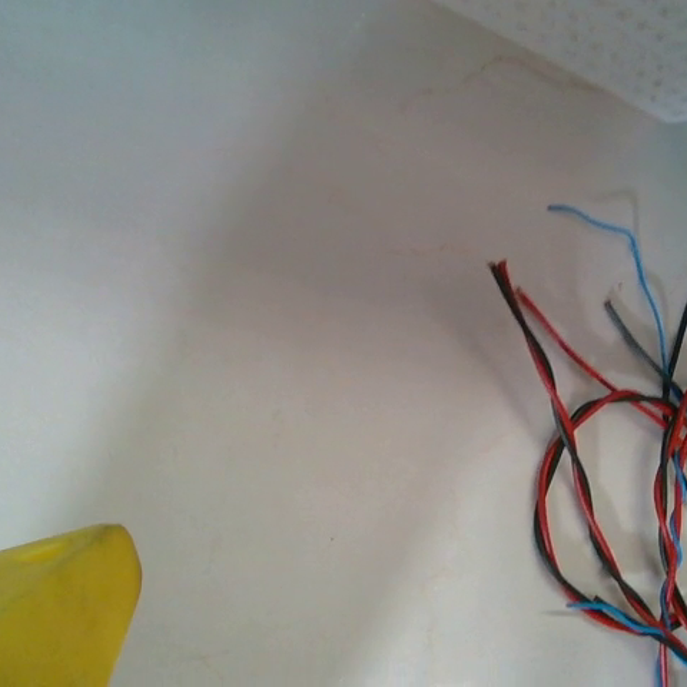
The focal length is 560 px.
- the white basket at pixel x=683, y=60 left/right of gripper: Right.
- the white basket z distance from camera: 23.3 cm.
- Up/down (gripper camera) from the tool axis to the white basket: Up.
